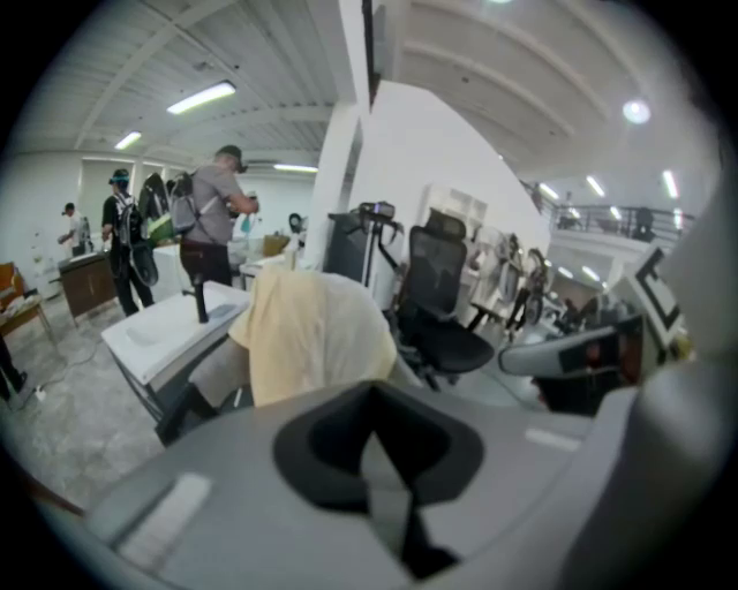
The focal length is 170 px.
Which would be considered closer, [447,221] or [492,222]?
[447,221]

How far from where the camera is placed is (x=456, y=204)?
93.20 inches

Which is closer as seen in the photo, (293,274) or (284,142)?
(293,274)

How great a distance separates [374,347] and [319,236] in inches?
64.46

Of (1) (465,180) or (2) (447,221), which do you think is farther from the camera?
(1) (465,180)

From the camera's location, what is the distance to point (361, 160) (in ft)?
7.427

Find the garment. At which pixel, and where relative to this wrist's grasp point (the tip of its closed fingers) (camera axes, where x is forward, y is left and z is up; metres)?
[314,338], offset (0.287, 0.141, -0.049)

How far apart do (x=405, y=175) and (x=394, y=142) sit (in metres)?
0.582

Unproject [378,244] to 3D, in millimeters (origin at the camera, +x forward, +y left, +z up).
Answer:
(1405, -74, 422)

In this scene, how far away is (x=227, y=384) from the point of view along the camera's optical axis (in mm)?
290

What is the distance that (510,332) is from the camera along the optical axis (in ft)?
7.710

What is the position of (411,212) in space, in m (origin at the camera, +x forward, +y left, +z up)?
(2.526, -0.645, 1.301)

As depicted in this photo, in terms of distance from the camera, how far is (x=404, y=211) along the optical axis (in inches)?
99.30

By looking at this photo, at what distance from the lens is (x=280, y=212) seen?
4.707 metres

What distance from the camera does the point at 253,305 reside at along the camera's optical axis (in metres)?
0.327

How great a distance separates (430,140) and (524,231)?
237.9 centimetres

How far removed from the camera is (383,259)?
1.467m

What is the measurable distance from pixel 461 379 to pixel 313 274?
1.560 meters
